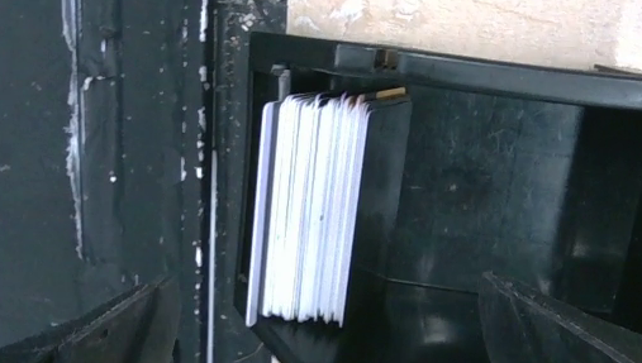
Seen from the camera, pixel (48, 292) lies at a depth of 29 cm.
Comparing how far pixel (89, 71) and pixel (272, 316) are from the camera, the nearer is pixel (272, 316).
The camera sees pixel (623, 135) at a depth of 23 cm.
